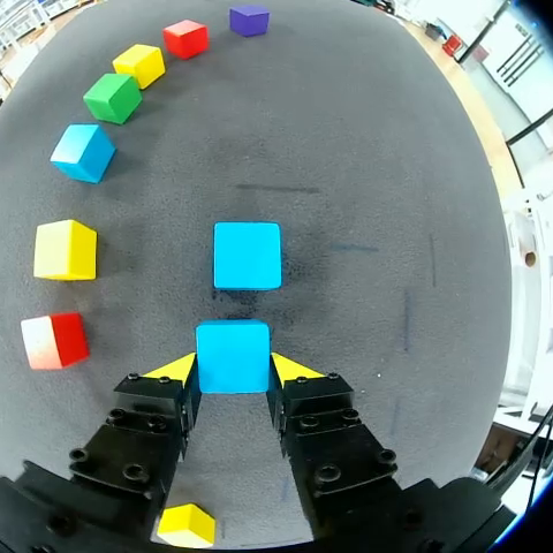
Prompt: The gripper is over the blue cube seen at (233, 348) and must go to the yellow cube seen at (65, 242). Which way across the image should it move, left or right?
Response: left

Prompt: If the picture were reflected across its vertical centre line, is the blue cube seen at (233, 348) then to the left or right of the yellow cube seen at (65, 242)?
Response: left

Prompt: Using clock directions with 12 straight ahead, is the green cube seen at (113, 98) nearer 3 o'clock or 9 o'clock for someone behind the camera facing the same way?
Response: 9 o'clock

